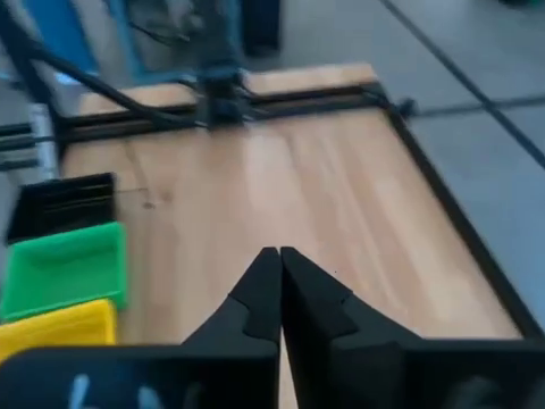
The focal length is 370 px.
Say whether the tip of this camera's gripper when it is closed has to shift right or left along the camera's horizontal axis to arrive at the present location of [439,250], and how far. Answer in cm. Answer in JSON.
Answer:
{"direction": "right", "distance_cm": 27.1}

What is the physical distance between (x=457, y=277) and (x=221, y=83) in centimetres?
56.2

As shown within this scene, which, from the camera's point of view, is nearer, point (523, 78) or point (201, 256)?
point (201, 256)

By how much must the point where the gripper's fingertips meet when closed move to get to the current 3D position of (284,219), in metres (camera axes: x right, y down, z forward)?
(0.018, 0.009, 0.541)

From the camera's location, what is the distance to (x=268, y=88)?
0.907 meters

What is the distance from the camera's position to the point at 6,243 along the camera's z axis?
48.9cm

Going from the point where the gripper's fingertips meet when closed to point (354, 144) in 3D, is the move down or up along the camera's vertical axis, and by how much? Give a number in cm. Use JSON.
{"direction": "up", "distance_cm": 14.4}

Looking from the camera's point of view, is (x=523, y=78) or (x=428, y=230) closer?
(x=428, y=230)

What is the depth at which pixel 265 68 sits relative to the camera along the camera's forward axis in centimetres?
239.5

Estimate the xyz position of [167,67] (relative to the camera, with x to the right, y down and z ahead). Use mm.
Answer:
(-612, -794, 2052)

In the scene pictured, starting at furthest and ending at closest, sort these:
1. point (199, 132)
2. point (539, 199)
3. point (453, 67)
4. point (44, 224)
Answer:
point (453, 67)
point (539, 199)
point (199, 132)
point (44, 224)

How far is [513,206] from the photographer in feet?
5.574

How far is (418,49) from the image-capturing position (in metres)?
2.614

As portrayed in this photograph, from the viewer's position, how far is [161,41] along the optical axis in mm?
2281

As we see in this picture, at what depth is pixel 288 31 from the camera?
2768mm

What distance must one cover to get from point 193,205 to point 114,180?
0.154 m

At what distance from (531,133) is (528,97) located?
1.165 feet

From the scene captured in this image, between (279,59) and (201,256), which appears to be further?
(279,59)

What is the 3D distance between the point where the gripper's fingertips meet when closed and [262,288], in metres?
0.034

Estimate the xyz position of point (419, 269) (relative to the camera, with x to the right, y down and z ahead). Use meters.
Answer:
(0.231, 0.103, 0.592)

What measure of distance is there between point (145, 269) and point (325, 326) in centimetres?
56.6

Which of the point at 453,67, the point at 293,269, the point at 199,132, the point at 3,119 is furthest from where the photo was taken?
the point at 453,67

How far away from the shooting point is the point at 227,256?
23.63 inches

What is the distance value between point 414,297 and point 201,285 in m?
0.326

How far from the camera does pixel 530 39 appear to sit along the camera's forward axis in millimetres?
2712

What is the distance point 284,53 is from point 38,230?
231.0 cm

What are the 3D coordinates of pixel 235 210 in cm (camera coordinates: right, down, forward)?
(-6.9, 1.1, 66.2)
